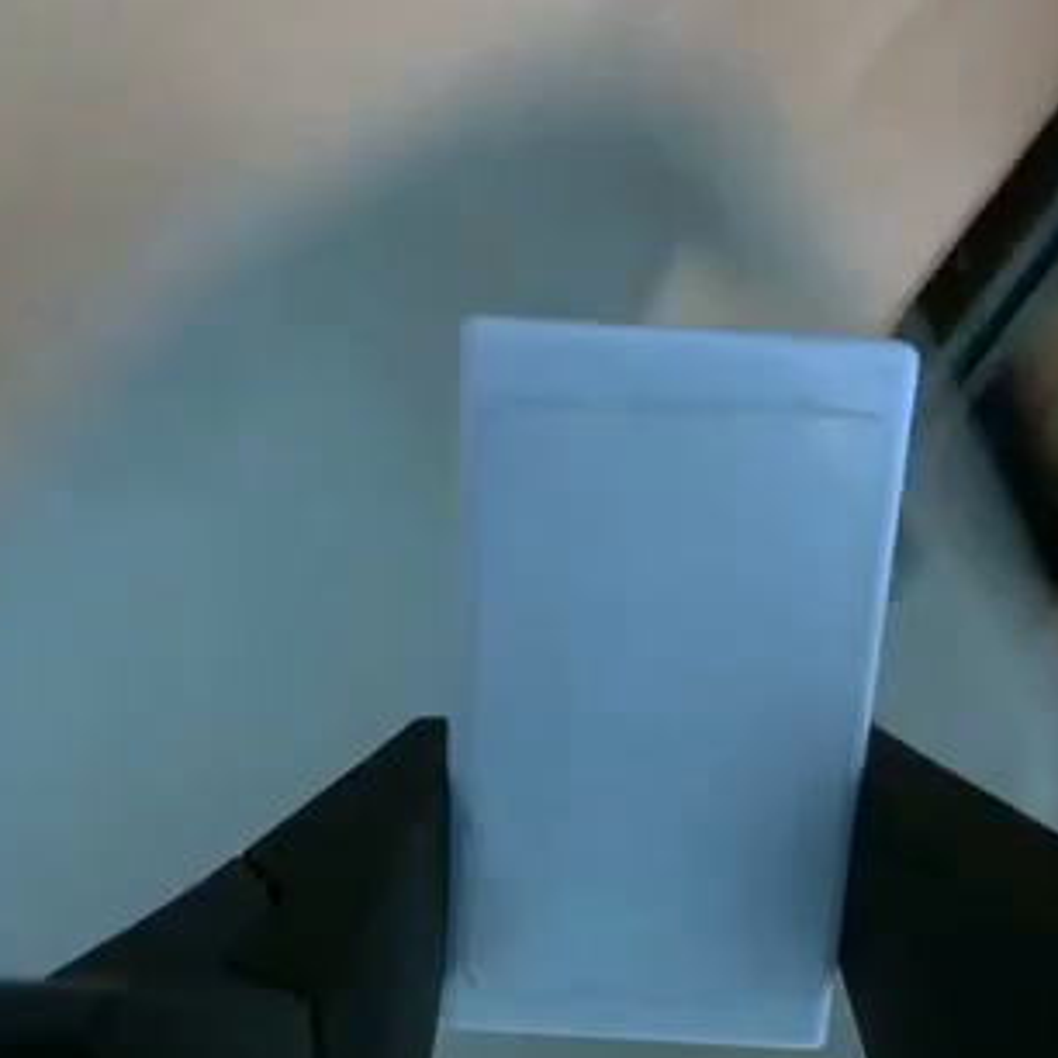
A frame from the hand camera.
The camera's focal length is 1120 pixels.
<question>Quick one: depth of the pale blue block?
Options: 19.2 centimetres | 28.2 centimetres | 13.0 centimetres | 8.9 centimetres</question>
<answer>8.9 centimetres</answer>
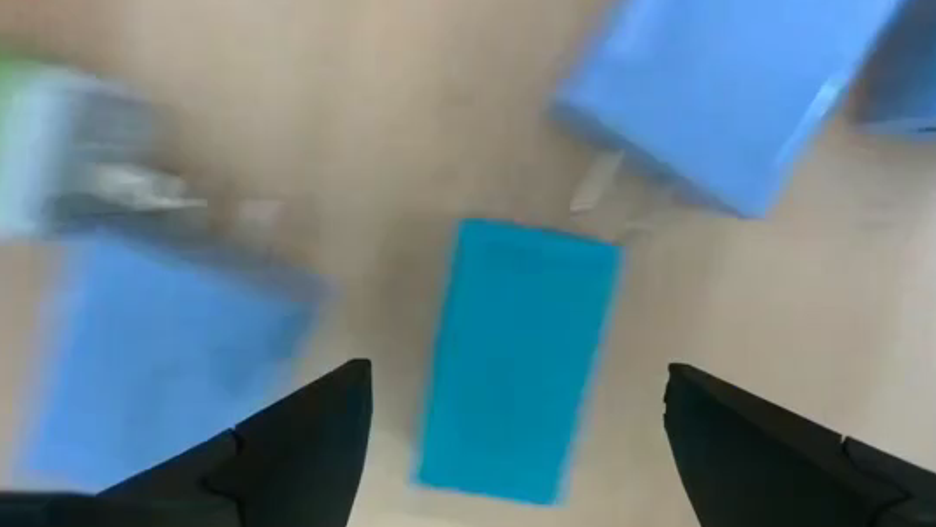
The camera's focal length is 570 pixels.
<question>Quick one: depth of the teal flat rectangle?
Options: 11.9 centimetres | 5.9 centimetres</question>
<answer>11.9 centimetres</answer>
